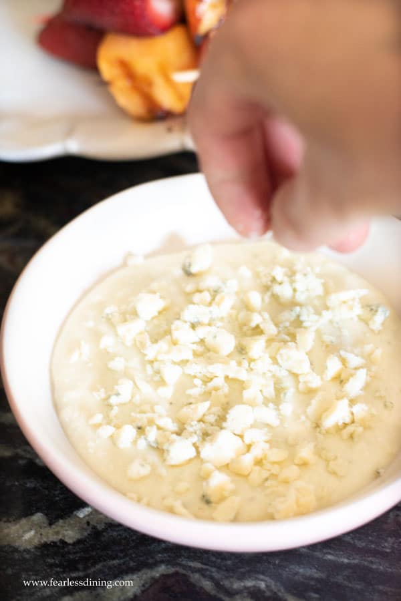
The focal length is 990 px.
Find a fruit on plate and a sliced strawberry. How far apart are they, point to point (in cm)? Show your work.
Fruit on plate: at (148, 71), depth ~ 41.8 cm
Sliced strawberry: at (71, 41), depth ~ 45.8 cm
Difference across the image ~ 4.4 cm
Depth difference = 45.8 - 41.8 = 4.0 cm
Total distance = sqrt(difference across the image**2 + depth difference**2) = sqrt(4.4**2 + 4.0**2) = 5.9 cm
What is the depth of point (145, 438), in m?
0.314
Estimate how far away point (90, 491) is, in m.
0.289
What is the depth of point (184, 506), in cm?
30.0
